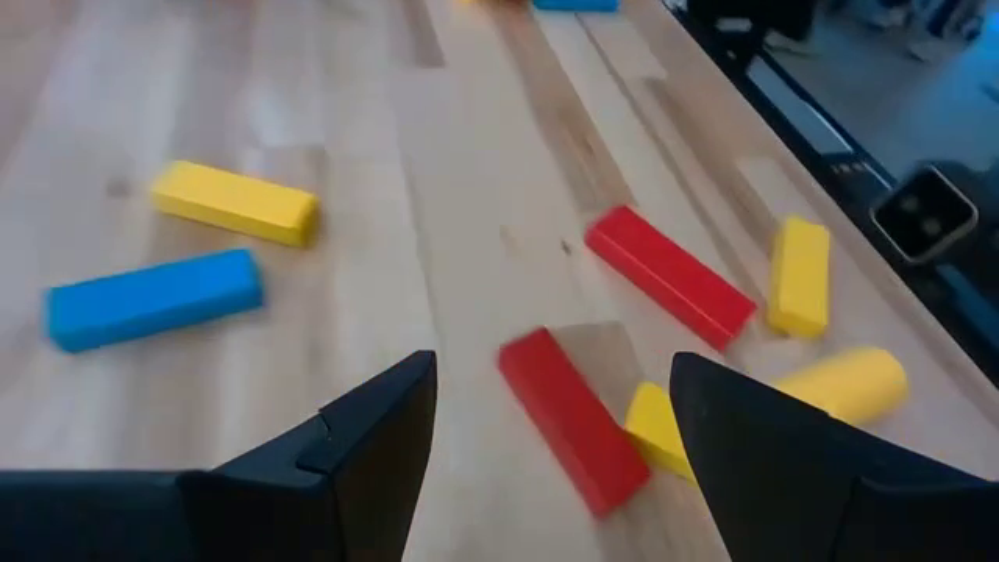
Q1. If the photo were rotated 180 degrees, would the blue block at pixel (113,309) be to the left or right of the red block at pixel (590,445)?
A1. right

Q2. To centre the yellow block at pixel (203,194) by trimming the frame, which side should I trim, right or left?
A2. right

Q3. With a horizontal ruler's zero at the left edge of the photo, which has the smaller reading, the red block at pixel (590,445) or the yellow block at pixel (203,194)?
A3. the yellow block

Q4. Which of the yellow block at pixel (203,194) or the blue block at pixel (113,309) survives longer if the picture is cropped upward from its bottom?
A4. the yellow block

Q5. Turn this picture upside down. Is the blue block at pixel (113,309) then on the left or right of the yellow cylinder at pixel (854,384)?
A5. right

